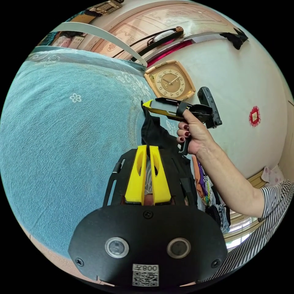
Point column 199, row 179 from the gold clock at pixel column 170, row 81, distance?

Roughly 0.989 m

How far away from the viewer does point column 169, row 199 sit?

Roughly 0.061 m

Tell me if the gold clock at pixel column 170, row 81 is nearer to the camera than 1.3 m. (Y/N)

Y

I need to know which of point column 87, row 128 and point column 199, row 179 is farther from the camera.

Point column 199, row 179

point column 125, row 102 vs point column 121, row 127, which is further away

Point column 125, row 102

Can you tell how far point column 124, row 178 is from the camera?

Roughly 0.077 m

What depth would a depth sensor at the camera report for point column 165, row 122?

Roughly 0.556 m

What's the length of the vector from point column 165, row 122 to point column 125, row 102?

Roughly 0.369 m

